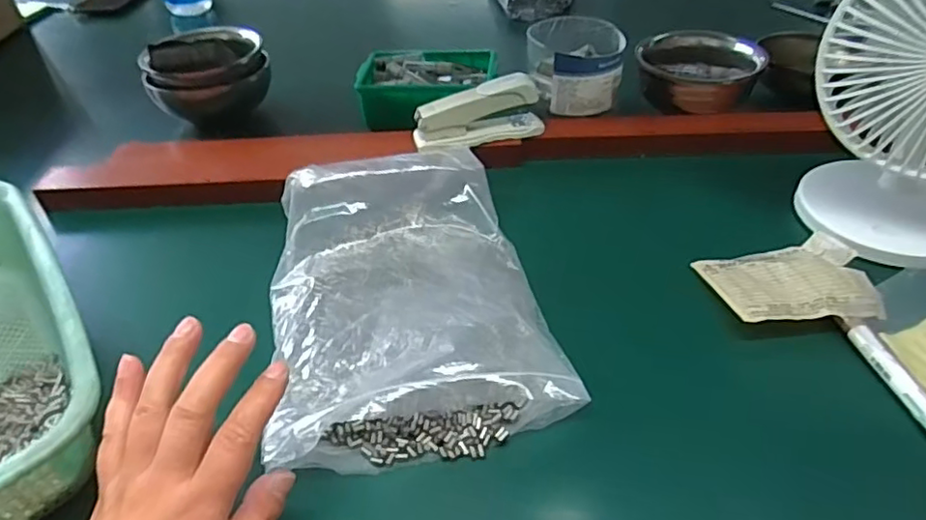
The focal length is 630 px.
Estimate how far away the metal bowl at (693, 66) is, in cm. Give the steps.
Edge pixels: (636, 58), (768, 58)
Physical size ≈ 14.0 cm
Size in pixels = 768 − 636 = 132 px
Depth = focal length × physical size ÷ size in pixels = 630 × 14.0 ÷ 132 = 66.8 cm
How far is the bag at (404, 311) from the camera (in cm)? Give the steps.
Edge pixels: (280, 399), (590, 399)
Physical size ≈ 21.6 cm
Size in pixels = 590 − 280 = 310 px
Depth = focal length × physical size ÷ size in pixels = 630 × 21.6 ÷ 310 = 43.9 cm
